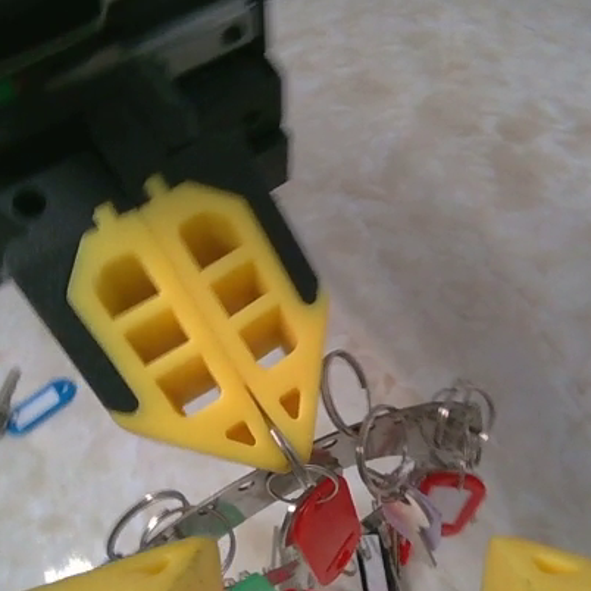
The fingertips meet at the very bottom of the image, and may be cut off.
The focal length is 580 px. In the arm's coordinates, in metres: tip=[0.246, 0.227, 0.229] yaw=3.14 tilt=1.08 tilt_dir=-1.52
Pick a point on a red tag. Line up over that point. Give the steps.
Red tag: at (325, 532)
Spot straight below the gripper: below the picture
Offset right in the picture ≈ -0.012 m
Offset up in the picture ≈ 0.024 m
Picture right, in the arm's axes = (cos(yaw), sin(yaw)) = (cos(3.14), sin(3.14)) = (-1.000, 0.002)
Picture up, in the arm's axes = (-sin(yaw), cos(yaw)) = (-0.002, -1.000)
Move = offset right * picture right + offset up * picture up = -0.012 * (-1.000, 0.002) + 0.024 * (-0.002, -1.000) = (0.012, -0.024) m
Target = tip + move = (0.246, 0.227) + (0.012, -0.024) = (0.258, 0.203) m
Distance to move = sqrt(0.012^2 + (-0.024)^2) = 0.027 m
Lined up to begin with (within 0.02 m)? 0.027 >= 0.02, so no
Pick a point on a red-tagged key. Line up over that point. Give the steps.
Red-tagged key: at (456, 494)
Spot straight below the gripper: below the picture
Offset right in the picture ≈ 0.026 m
Offset up in the picture ≈ 0.040 m
Picture right, in the arm's axes = (cos(yaw), sin(yaw)) = (cos(3.14), sin(3.14)) = (-1.000, 0.002)
Picture up, in the arm's axes = (-sin(yaw), cos(yaw)) = (-0.002, -1.000)
Move = offset right * picture right + offset up * picture up = 0.026 * (-1.000, 0.002) + 0.040 * (-0.002, -1.000) = (-0.026, -0.040) m
Target = tip + move = (0.246, 0.227) + (-0.026, -0.040) = (0.220, 0.187) m
Distance to move = sqrt((-0.026)^2 + (-0.040)^2) = 0.048 m
Lined up to begin with (within 0.02 m)? 0.048 >= 0.02, so no
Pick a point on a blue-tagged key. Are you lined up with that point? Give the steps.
Blue-tagged key: at (58, 393)
Spot straight below the gripper: below the picture
Offset right in the picture ≈ -0.210 m
Offset up in the picture ≈ 0.172 m
Picture right, in the arm's axes = (cos(yaw), sin(yaw)) = (cos(3.14), sin(3.14)) = (-1.000, 0.002)
Picture up, in the arm's axes = (-sin(yaw), cos(yaw)) = (-0.002, -1.000)
Move = offset right * picture right + offset up * picture up = -0.210 * (-1.000, 0.002) + 0.172 * (-0.002, -1.000) = (0.210, -0.172) m
Target = tip + move = (0.246, 0.227) + (0.210, -0.172) = (0.456, 0.055) m
Distance to move = sqrt(0.210^2 + (-0.172)^2) = 0.271 m
Lined up (within 0.02 m)? 0.271 >= 0.02, so no
